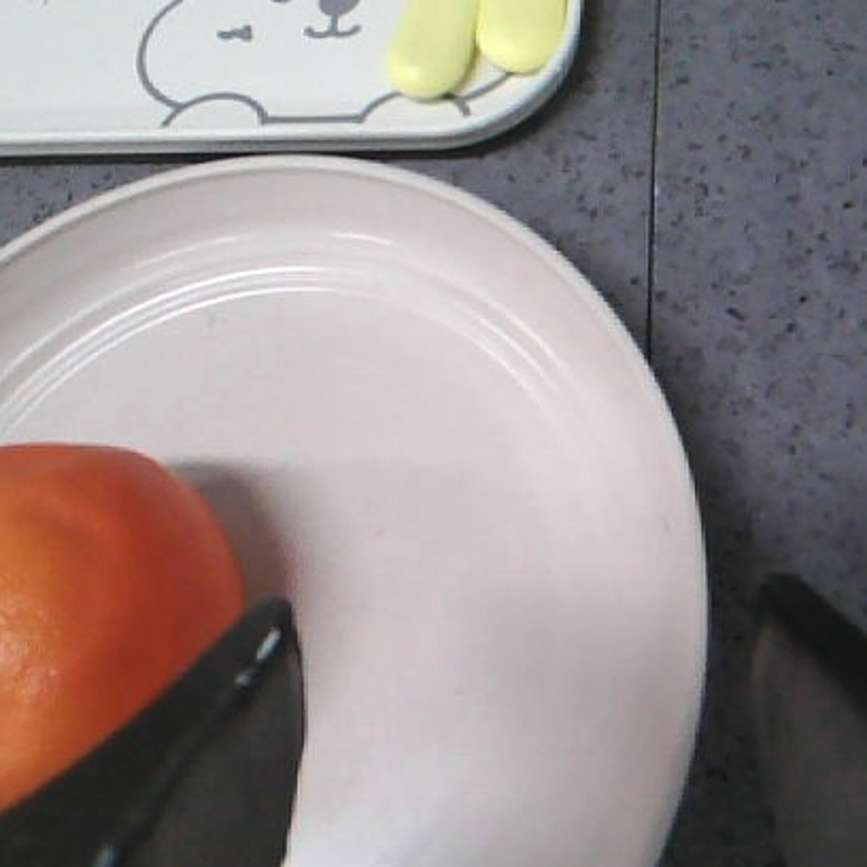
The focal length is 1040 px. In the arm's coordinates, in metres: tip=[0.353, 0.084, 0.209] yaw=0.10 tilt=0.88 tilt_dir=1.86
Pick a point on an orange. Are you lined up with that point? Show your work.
Orange: at (43, 583)
Going straight down, the gripper lands at: (636, 759)
Gap right in the picture ≈ -0.089 m
Gap up in the picture ≈ 0.026 m
Picture right, in the arm's axes = (cos(yaw), sin(yaw)) = (cos(0.10), sin(0.10)) = (0.995, 0.100)
Picture up, in the arm's axes = (-sin(yaw), cos(yaw)) = (-0.100, 0.995)
Move = gap right × picture right + gap up × picture up = -0.089 × (0.995, 0.100) + 0.026 × (-0.100, 0.995) = (-0.091, 0.017) m
New position = tip + move = (0.353, 0.084) + (-0.091, 0.017) = (0.262, 0.101) m
Distance to move = √((-0.091)² + 0.017²) = 0.093 m
Lined up (within 0.02 m)? 0.093 ≥ 0.02, so no
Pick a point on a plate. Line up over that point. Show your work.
Plate: at (426, 434)
Going straight down, the gripper lands at: (636, 759)
Gap right in the picture ≈ -0.043 m
Gap up in the picture ≈ 0.071 m
Picture right, in the arm's axes = (cos(yaw), sin(yaw)) = (cos(0.10), sin(0.10)) = (0.995, 0.100)
Picture up, in the arm's axes = (-sin(yaw), cos(yaw)) = (-0.100, 0.995)
Move = gap right × picture right + gap up × picture up = -0.043 × (0.995, 0.100) + 0.071 × (-0.100, 0.995) = (-0.050, 0.066) m
New position = tip + move = (0.353, 0.084) + (-0.050, 0.066) = (0.303, 0.150) m
Distance to move = √((-0.050)² + 0.066²) = 0.083 m
Lined up already (within 0.02 m)? 0.083 ≥ 0.02, so no
